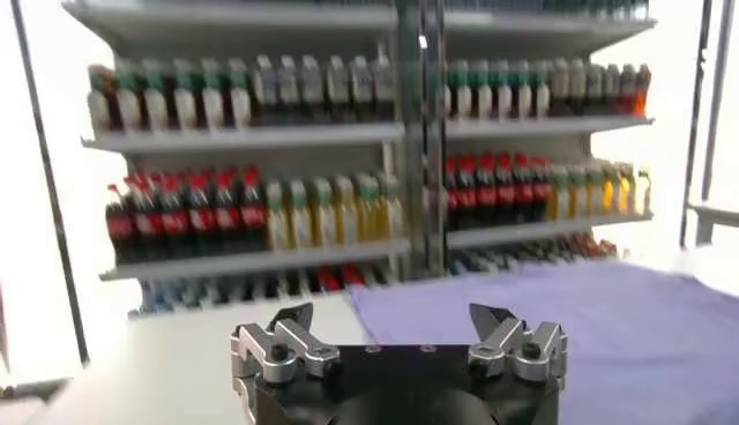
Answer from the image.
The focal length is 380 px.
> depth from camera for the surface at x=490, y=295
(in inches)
18.3 in
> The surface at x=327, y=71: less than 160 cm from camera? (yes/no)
Yes
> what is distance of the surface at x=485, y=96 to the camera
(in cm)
88.7 cm
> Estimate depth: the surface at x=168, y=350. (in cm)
36.0 cm
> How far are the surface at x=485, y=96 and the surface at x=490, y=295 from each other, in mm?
580 mm
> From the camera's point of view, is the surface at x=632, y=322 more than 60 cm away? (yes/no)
No
